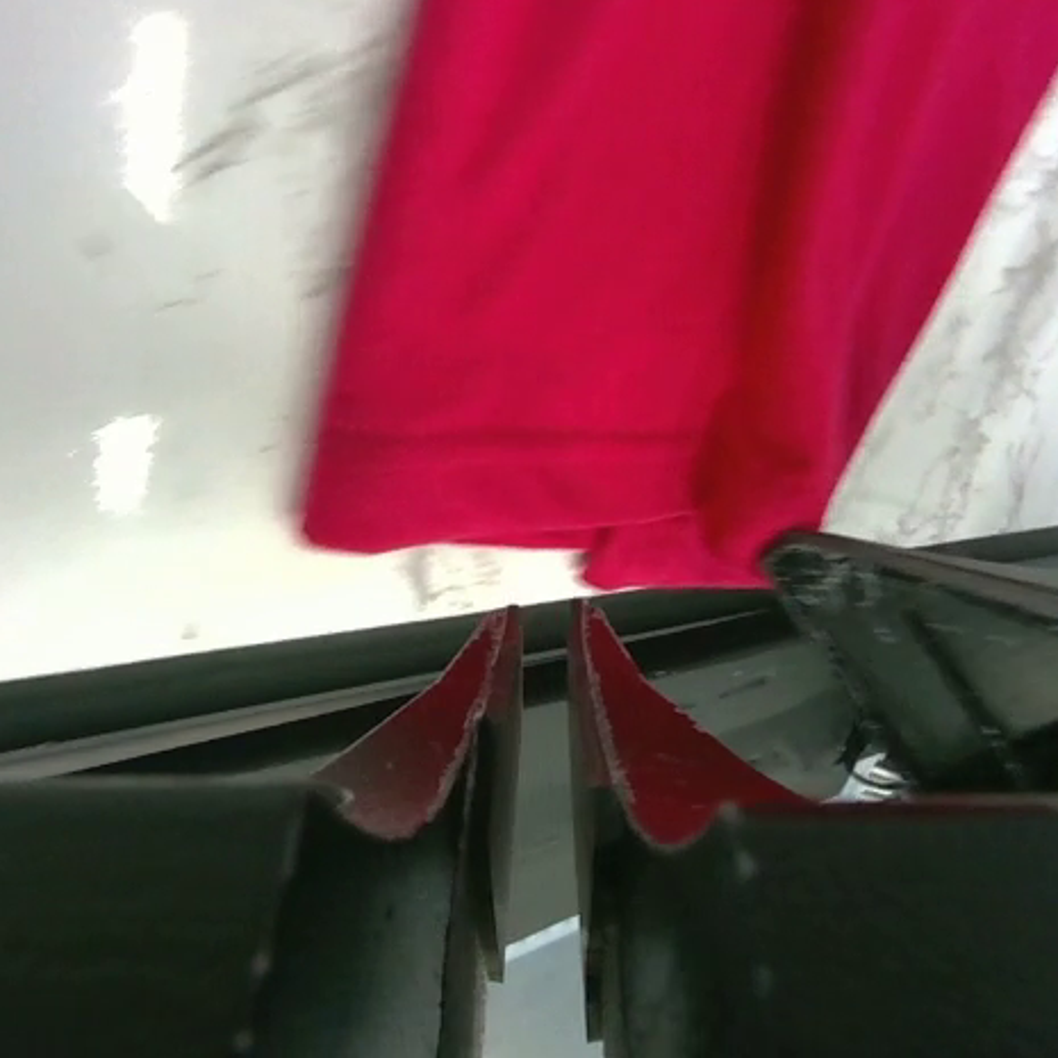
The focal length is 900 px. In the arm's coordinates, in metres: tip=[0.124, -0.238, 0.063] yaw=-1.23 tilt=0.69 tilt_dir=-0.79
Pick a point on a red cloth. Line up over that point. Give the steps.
Red cloth: pixel (676, 203)
Going straight down, the gripper lands at: (394, 499)
Offset right in the picture ≈ 0.074 m
Offset up in the picture ≈ 0.048 m
Picture right, in the arm's axes = (cos(yaw), sin(yaw)) = (cos(-1.23), sin(-1.23)) = (0.334, -0.942)
Picture up, in the arm's axes = (-sin(yaw), cos(yaw)) = (0.942, 0.334)
Move = offset right × picture right + offset up × picture up = 0.074 × (0.334, -0.942) + 0.048 × (0.942, 0.334) = (0.070, -0.054) m
New position = tip + move = (0.124, -0.238) + (0.070, -0.054) = (0.194, -0.292) m
Length of the move = √(0.070² + (-0.054)²) = 0.088 m
Lined up to begin with (within 0.02 m)? 0.088 ≥ 0.02, so no
